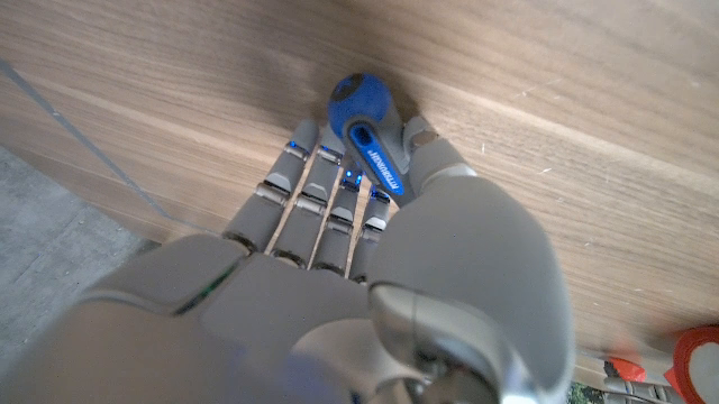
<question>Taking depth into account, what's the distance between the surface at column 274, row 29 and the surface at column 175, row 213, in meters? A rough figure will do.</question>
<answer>It's about 0.40 meters.</answer>
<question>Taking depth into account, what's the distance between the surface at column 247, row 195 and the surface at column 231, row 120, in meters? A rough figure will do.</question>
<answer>It's about 0.11 meters.</answer>
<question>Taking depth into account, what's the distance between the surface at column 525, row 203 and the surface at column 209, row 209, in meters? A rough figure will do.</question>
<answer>It's about 0.38 meters.</answer>
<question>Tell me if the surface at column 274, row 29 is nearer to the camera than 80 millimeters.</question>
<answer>no</answer>
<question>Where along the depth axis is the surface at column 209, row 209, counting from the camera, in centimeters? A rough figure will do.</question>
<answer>The camera is 35 centimeters from the surface at column 209, row 209.</answer>
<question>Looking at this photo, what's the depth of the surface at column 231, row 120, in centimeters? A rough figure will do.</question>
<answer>About 19 centimeters.</answer>
